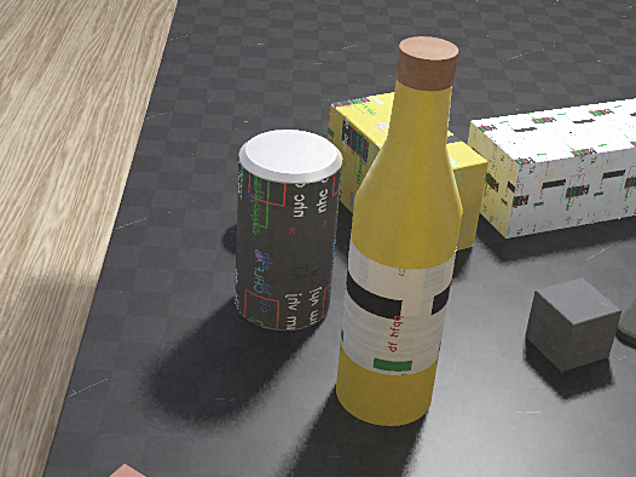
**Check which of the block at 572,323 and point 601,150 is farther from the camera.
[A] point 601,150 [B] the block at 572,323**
A

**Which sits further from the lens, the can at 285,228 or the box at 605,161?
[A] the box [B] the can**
A

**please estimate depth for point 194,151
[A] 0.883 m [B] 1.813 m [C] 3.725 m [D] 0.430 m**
A

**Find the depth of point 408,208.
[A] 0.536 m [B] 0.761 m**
A

